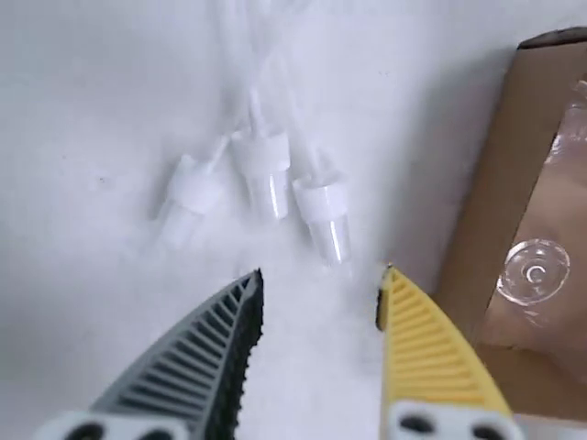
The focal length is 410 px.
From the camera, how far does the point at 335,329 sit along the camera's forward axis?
222 millimetres

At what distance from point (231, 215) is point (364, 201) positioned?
2.55 inches

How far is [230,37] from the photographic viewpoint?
17.5cm

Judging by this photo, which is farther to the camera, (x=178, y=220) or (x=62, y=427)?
(x=178, y=220)

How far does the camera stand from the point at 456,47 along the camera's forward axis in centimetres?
17.8

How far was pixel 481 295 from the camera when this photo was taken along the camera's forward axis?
165 mm

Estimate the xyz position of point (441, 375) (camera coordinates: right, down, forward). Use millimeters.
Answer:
(32, 33, 89)

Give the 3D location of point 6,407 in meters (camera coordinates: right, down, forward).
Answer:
(-0.163, 0.106, 0.233)

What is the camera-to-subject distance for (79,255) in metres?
0.206

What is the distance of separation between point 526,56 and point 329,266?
0.124m

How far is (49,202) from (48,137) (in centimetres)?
3.0

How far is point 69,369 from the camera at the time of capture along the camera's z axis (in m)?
0.226

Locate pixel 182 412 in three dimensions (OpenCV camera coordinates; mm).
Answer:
(-21, 37, 80)

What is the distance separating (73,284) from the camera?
0.211m

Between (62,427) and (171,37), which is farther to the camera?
(171,37)

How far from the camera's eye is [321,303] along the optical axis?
21.7 cm

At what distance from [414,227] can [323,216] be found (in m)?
0.045

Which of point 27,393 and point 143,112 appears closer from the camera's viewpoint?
point 143,112

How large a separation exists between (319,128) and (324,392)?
0.480ft

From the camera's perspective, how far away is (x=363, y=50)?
0.178 meters

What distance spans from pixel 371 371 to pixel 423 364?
5.84 inches

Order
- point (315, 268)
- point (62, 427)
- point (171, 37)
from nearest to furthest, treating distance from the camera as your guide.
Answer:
point (62, 427), point (171, 37), point (315, 268)

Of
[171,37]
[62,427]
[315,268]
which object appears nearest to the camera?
[62,427]
